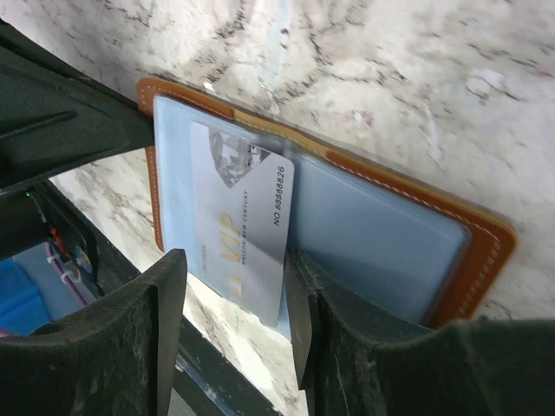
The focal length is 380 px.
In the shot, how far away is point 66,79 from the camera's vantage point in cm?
15.5

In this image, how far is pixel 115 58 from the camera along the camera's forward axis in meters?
0.191

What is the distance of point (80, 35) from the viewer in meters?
0.205

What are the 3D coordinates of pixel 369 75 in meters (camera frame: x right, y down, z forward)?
(0.026, -0.038, 0.109)

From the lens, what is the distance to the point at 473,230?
0.104 metres

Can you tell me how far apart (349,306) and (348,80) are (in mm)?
66

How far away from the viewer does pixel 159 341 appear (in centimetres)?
9.9

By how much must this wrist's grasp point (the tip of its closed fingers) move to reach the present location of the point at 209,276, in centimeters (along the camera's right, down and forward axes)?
(-1.9, 1.6, 4.3)

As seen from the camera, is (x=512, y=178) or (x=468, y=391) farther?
(x=512, y=178)

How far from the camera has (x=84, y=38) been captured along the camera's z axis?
0.665ft

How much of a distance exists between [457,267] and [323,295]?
1.68 inches

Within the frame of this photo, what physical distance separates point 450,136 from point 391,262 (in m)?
0.042

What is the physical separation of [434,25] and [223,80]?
0.081m

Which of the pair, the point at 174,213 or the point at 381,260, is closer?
the point at 381,260

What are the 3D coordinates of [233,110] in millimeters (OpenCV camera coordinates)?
(-17, -38, 146)

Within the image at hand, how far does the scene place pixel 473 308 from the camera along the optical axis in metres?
0.113

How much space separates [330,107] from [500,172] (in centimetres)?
5.1

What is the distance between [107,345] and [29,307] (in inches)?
29.48

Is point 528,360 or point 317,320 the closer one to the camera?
point 528,360

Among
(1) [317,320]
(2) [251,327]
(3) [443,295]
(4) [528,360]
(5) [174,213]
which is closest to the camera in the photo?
(4) [528,360]

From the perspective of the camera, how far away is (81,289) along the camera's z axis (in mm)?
445

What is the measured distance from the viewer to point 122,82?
195 mm

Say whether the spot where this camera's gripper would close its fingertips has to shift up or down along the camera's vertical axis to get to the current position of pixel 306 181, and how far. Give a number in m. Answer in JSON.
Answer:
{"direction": "up", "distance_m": 0.028}

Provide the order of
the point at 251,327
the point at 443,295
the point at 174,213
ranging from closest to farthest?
the point at 443,295 < the point at 174,213 < the point at 251,327

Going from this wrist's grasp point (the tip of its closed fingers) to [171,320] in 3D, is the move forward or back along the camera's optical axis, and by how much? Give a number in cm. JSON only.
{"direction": "back", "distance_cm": 3.4}

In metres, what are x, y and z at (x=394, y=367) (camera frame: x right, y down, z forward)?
(0.015, 0.020, 0.049)

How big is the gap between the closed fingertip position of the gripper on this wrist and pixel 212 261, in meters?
0.039
